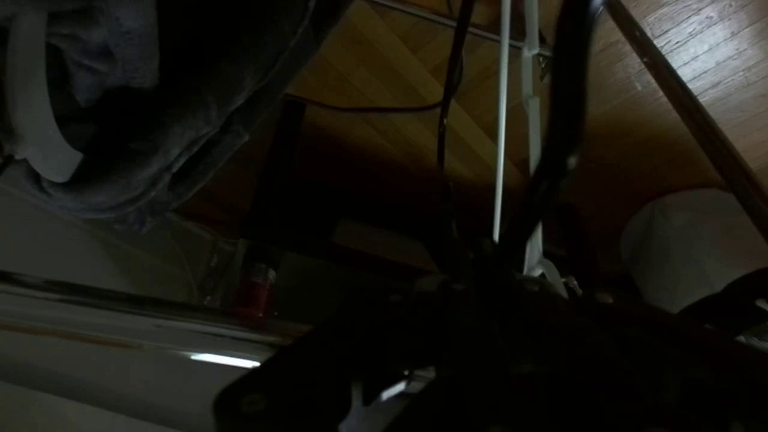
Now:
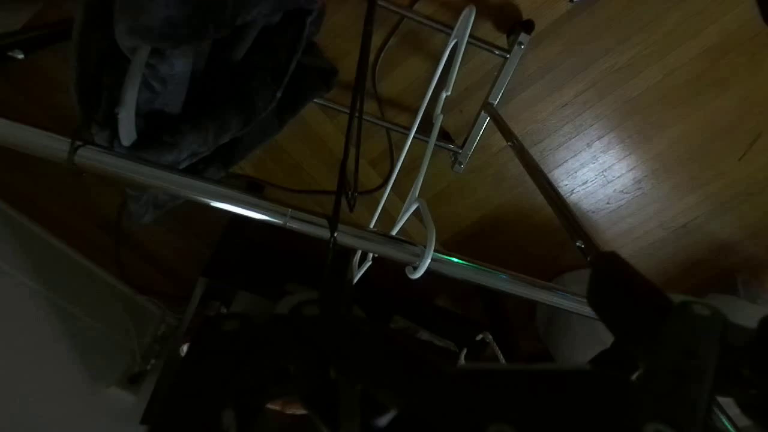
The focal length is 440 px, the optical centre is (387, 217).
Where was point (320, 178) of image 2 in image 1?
[371, 94]
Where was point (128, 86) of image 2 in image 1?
[16, 103]
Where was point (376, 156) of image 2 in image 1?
[441, 63]
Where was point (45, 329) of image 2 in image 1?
[97, 269]
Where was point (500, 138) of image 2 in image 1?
[611, 31]
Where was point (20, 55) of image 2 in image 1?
out of view
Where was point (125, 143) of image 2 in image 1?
[58, 179]
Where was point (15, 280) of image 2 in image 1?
[58, 220]
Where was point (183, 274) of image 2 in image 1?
[229, 201]
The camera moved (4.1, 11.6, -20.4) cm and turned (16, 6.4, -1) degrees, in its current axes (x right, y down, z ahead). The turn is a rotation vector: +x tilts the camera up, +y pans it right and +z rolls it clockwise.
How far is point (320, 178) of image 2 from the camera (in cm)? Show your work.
Same point in image 1: (371, 94)
Lens distortion: small
Without the rotation = (371, 94) rotated by (-16, -6.4, 1) degrees = (324, 219)
Parallax in y = 219 - 178 = 41 px
Pixels from centre = 219 - 217 = 2 px
Depth = (focal length · move down - pixels from centre · move ahead) / parallax = (440 · 11.6 - 2 · (-20.4)) / 41 = (5104 - (-40.8)) / 41 = 5144.8 / 41 = 125.5 cm
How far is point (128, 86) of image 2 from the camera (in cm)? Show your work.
Same point in image 1: (16, 103)
Lens distortion: small
Without the rotation = (16, 103) rotated by (-16, -6.4, 1) degrees = (-60, 216)
Parallax in x = -60 - 128 = -188 px
Pixels from centre = -60 - 387 = -447 px
Depth = (focal length · move right - pixels from centre · move ahead) / parallax = (440 · 4.1 - (-447) · (-20.4)) / (-188) = (1804 - 9118.8) / (-188) = -7314.8 / (-188) = 38.9 cm
